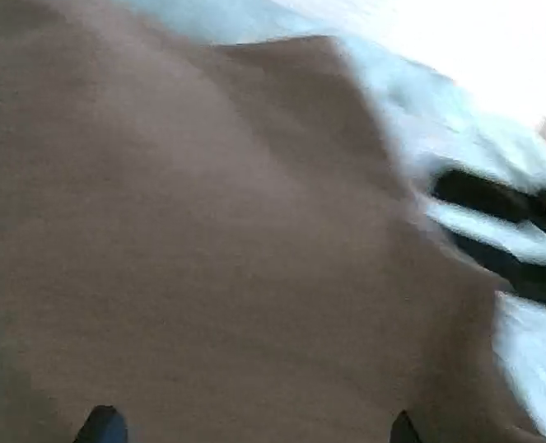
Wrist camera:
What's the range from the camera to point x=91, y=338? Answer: around 7 inches
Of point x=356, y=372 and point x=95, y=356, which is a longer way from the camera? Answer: point x=356, y=372
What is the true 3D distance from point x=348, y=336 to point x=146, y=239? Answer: around 4 inches
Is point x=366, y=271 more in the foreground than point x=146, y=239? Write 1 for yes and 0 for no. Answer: 0
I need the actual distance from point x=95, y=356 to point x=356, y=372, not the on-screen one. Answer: around 4 inches
